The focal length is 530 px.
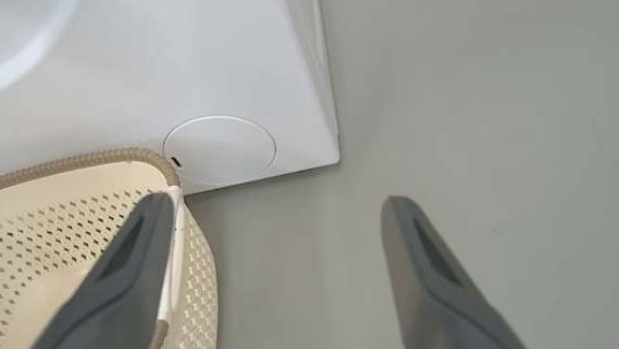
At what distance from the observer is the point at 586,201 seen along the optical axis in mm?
431

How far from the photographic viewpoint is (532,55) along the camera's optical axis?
20.64 inches

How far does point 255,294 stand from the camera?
45.8 cm

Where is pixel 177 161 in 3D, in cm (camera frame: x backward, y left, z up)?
(-47.2, 12.0, 1.2)

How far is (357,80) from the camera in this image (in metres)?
0.564

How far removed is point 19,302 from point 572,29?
61.0 centimetres

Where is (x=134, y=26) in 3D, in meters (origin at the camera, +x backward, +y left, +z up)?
(-0.346, 0.120, 0.102)

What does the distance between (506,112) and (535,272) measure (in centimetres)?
15.4

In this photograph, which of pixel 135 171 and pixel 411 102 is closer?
pixel 135 171

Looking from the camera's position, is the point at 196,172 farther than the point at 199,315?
Yes

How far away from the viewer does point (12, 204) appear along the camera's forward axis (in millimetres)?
463

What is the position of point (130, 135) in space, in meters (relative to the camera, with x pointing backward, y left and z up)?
(-0.440, 0.153, 0.033)

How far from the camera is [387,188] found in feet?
1.582

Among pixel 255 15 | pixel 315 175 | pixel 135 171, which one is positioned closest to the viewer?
pixel 255 15

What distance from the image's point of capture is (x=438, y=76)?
0.539 m

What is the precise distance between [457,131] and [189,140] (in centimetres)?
24.4

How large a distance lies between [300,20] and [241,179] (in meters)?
0.177

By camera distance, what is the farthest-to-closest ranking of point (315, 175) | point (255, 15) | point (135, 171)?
point (315, 175)
point (135, 171)
point (255, 15)

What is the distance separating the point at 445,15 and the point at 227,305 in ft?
1.266

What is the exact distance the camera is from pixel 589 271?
40.2 centimetres

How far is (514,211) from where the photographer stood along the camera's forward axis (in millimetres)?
441

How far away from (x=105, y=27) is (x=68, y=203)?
193 millimetres
